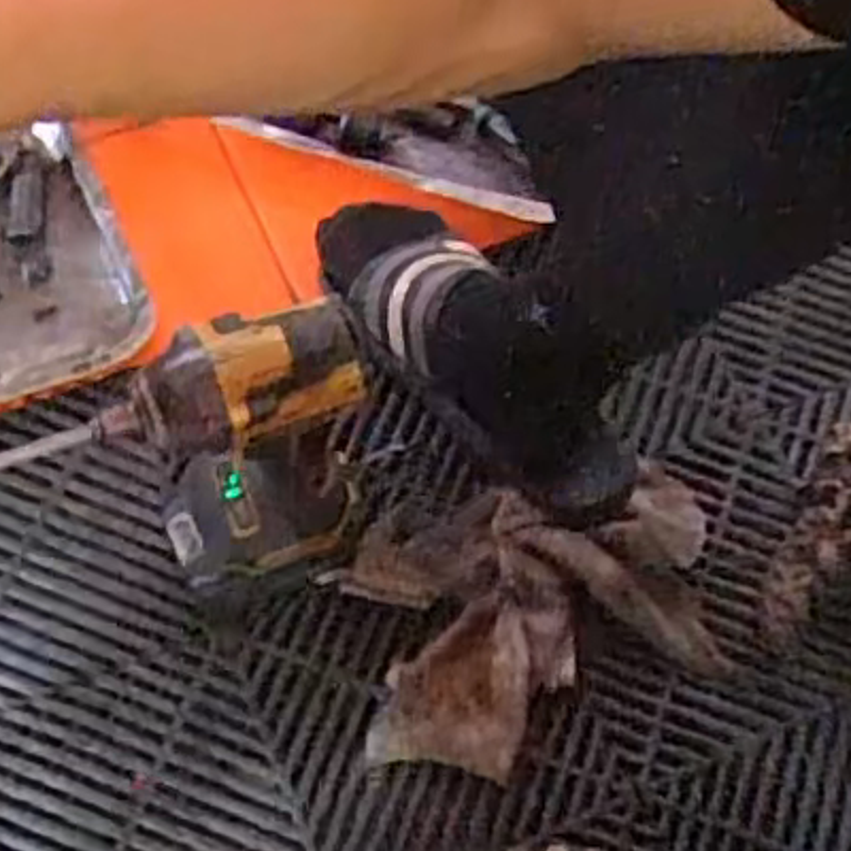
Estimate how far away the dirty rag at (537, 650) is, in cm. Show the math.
Edge pixels: (366, 730), (729, 662)
Actual size ≈ 23.7 cm
Apparent size = √((729 − 366)² + (730 − 662)²) = 369 px
Focal length ≈ 1190 px
Distance = focal length × actual size / apparent size = 1190 × 23.7 / 369 = 76.4 cm
